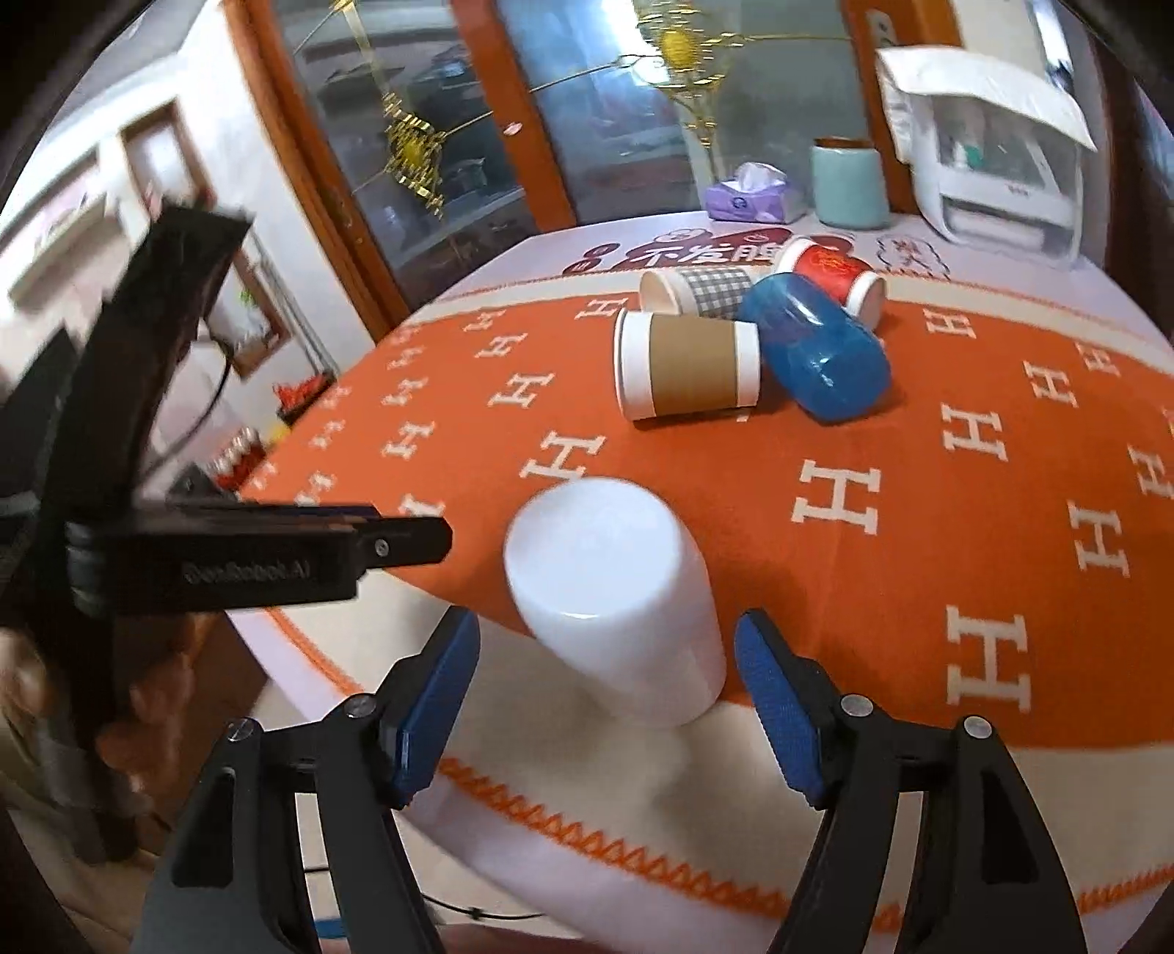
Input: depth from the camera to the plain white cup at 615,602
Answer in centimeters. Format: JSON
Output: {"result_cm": 10.6}
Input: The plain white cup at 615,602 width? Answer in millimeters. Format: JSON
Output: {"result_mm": 49}
